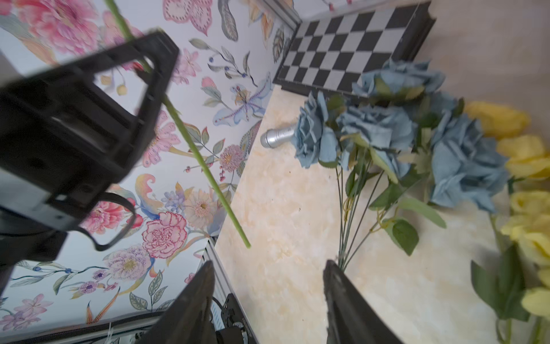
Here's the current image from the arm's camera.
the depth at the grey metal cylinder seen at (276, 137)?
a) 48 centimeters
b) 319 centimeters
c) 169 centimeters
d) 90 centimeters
a
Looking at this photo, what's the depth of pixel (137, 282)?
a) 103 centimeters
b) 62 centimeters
b
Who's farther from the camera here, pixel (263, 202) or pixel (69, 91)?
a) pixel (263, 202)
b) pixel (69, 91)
a
